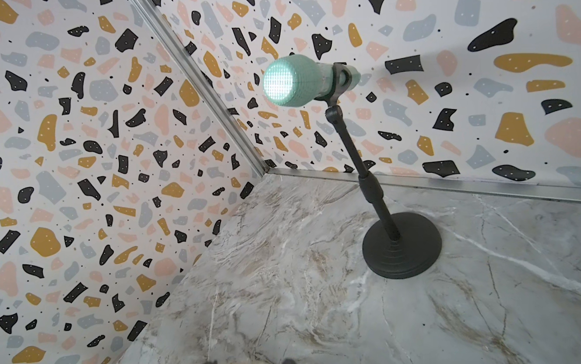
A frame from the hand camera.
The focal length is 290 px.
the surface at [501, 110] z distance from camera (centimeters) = 45.2
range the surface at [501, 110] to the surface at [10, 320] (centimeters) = 100.3
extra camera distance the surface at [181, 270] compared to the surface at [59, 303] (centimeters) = 19.6
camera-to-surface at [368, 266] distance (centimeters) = 49.9
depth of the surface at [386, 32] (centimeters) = 46.6
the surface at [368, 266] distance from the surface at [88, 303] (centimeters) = 68.5
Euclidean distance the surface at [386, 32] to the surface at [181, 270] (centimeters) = 73.4
